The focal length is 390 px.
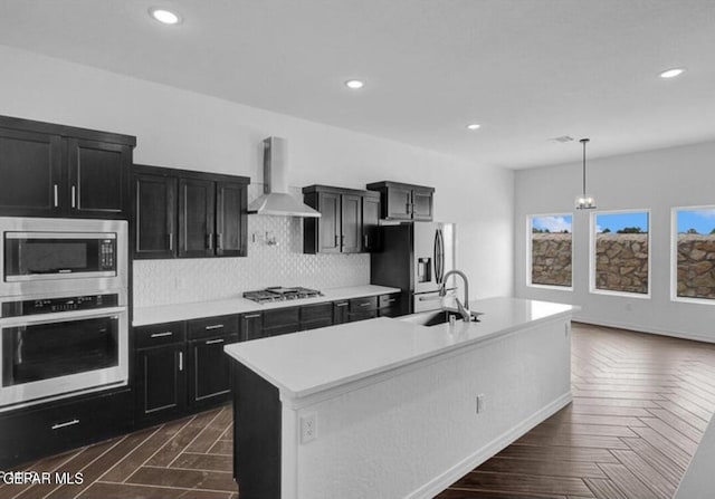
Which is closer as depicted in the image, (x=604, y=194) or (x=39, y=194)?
(x=39, y=194)

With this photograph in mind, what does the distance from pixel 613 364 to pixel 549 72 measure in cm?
360

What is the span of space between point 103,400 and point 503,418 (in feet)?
9.60

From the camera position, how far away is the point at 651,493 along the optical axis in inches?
92.0

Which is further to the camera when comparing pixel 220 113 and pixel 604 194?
pixel 604 194

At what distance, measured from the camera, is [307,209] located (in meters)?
4.12

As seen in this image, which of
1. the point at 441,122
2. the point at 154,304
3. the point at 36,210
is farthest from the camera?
the point at 441,122

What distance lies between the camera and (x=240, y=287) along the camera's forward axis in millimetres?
4199

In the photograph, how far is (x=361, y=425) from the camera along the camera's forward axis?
1.89 meters

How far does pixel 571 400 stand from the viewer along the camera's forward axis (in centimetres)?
366

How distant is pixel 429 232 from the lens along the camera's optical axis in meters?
5.00

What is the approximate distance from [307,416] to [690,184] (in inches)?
276

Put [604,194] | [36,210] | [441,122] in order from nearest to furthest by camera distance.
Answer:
[36,210] → [441,122] → [604,194]

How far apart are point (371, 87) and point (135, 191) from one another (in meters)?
2.29

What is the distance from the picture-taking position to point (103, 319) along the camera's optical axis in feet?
9.24

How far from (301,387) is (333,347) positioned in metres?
0.59

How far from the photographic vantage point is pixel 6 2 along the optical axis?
2.43m

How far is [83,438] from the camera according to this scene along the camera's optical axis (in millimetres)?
2775

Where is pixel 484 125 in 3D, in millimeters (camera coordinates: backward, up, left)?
(-4945, 1581, -1617)

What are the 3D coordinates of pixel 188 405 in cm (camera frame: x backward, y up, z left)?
(-326, -131, 142)

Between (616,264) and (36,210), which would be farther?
(616,264)

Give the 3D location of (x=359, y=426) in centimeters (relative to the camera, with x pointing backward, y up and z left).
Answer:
(-188, -86, -1)

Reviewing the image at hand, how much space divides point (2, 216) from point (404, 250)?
3728 millimetres
